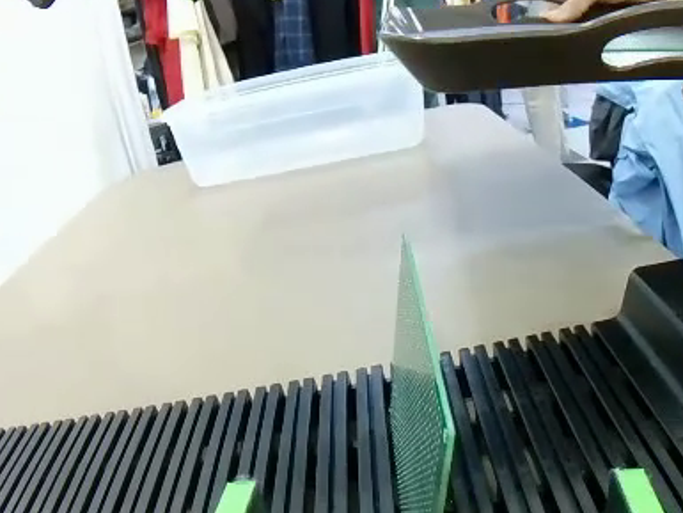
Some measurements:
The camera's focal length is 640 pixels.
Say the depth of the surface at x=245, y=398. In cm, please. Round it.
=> 30 cm or so.
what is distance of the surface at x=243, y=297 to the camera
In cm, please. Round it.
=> The camera is 44 cm from the surface at x=243, y=297.
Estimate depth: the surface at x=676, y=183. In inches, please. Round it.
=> Its depth is about 68 in.
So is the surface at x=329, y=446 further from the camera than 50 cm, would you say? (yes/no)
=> no
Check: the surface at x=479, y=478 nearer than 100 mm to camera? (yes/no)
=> no
